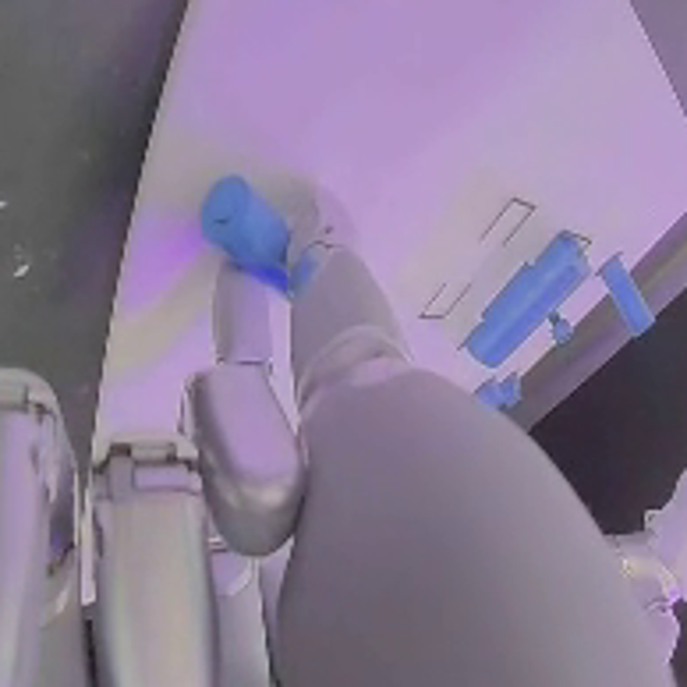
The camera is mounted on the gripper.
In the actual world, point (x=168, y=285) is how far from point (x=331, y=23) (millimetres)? Approximately 69 millimetres.
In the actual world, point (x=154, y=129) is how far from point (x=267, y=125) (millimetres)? Approximately 26 millimetres.
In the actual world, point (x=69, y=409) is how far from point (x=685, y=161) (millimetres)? Approximately 338 millimetres.
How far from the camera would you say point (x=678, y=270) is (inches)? I'd say 19.6 inches.
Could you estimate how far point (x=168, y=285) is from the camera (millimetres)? Roughly 126 millimetres from the viewpoint.
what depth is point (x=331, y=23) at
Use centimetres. Depth: 9.4 centimetres.
